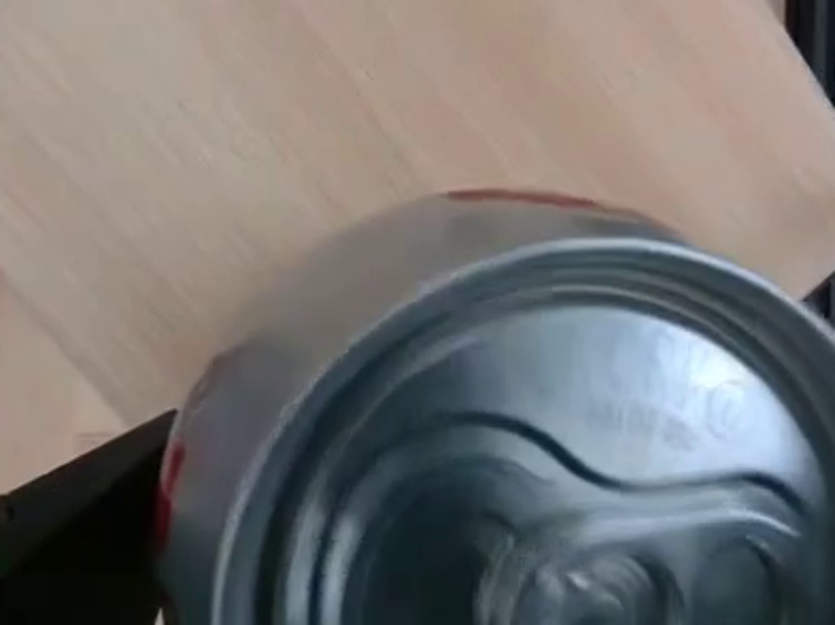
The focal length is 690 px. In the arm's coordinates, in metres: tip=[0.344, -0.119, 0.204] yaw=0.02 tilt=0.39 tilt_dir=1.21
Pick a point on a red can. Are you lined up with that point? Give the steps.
Red can: at (555, 483)
Spot straight below the gripper: (447, 432)
Offset right in the picture ~ -0.001 m
Offset up in the picture ~ 0.003 m
Picture right, in the arm's axes = (cos(yaw), sin(yaw)) = (cos(0.02), sin(0.02)) = (1.000, 0.020)
Picture up, in the arm's axes = (-sin(yaw), cos(yaw)) = (-0.020, 1.000)
Move = offset right * picture right + offset up * picture up = -0.001 * (1.000, 0.020) + 0.003 * (-0.020, 1.000) = (-0.001, 0.003) m
Goal = tip + move = (0.344, -0.119) + (-0.001, 0.003) = (0.343, -0.116) m
Distance to move = sqrt((-0.001)**2 + 0.003**2) = 0.003 m
Lined up (within 0.02 m)? 0.003 < 0.02, so yes
